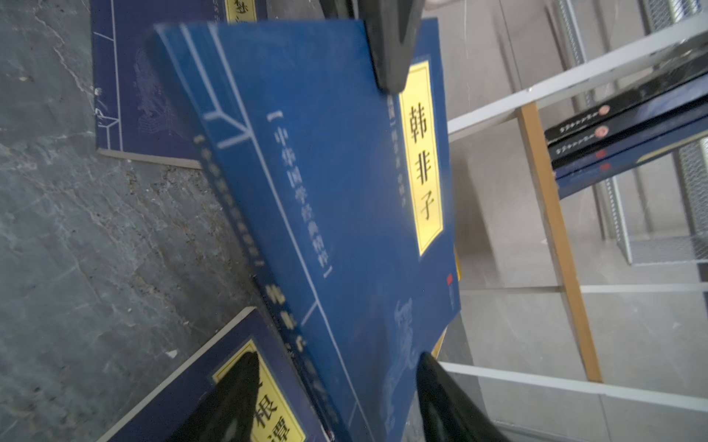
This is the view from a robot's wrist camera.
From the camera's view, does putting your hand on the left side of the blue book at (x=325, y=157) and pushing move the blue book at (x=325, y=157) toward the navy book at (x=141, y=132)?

no

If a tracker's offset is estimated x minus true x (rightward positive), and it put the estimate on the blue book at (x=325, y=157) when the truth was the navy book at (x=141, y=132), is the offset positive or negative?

positive

